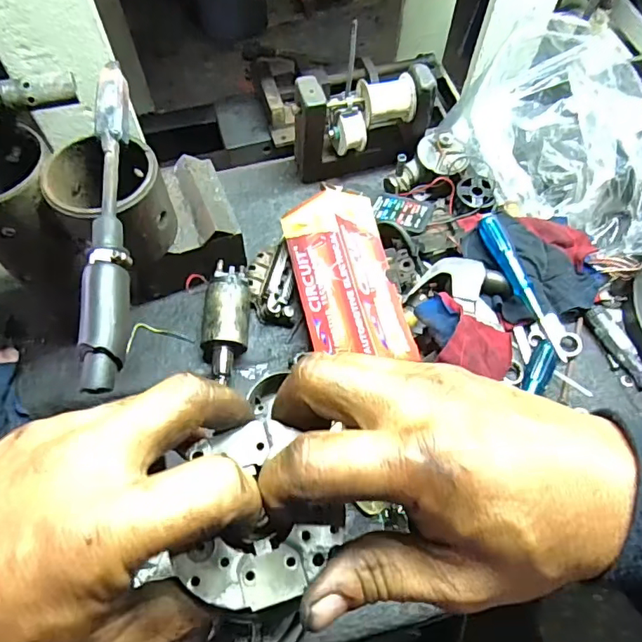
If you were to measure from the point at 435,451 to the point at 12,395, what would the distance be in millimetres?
531

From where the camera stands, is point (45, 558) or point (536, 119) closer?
point (45, 558)

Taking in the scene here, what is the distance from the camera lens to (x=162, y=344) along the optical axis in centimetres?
58.3

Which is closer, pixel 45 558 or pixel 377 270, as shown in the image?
pixel 45 558

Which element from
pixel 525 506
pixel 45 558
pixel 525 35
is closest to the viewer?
pixel 45 558

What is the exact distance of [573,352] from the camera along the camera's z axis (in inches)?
22.93

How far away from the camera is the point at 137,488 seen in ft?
0.537

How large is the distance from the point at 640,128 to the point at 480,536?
58.7 centimetres

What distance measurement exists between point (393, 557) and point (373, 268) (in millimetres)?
390

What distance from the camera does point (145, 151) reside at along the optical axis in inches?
16.23

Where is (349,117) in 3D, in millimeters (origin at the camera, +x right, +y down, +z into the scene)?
(34, -245, 615)

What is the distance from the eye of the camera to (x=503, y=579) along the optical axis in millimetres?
175

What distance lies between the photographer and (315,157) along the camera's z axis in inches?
25.20

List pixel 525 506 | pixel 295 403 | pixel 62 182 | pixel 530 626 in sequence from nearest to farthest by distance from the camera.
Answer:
1. pixel 525 506
2. pixel 295 403
3. pixel 62 182
4. pixel 530 626

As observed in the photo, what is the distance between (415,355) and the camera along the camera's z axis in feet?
1.731

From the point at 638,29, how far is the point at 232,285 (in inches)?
45.14

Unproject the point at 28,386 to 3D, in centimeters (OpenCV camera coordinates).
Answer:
(-32.0, 7.2, 55.9)

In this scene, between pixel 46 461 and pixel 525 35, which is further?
pixel 525 35

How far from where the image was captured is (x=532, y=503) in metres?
0.170

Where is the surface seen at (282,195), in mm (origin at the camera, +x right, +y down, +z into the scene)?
(-52, -168, 684)

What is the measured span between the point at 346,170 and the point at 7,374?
47.1 centimetres

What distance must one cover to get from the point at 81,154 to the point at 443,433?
0.402 metres

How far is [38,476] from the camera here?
0.532 ft
